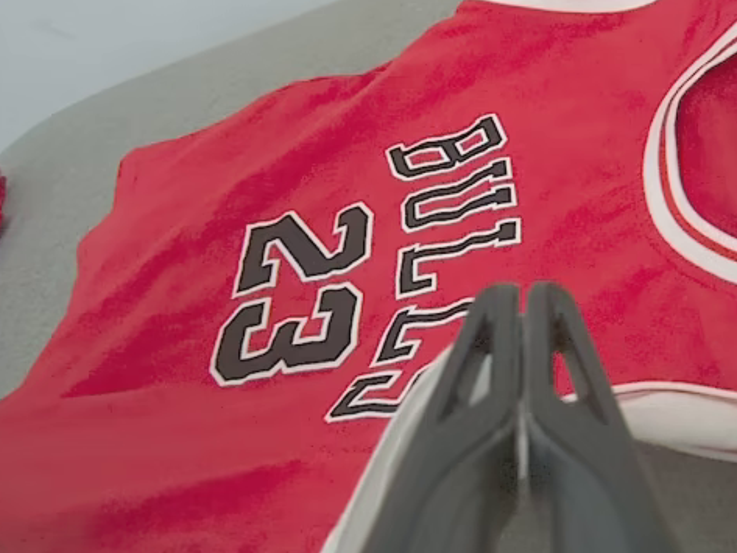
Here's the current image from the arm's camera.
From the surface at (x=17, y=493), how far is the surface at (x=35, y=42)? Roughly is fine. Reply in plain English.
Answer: A straight line from the surface at (x=17, y=493) to the surface at (x=35, y=42) would be 69 centimetres long.
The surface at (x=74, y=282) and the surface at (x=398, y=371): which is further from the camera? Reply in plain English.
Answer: Between the surface at (x=74, y=282) and the surface at (x=398, y=371), the more distant from the lens is the surface at (x=74, y=282).
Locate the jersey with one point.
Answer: (x=572, y=154)
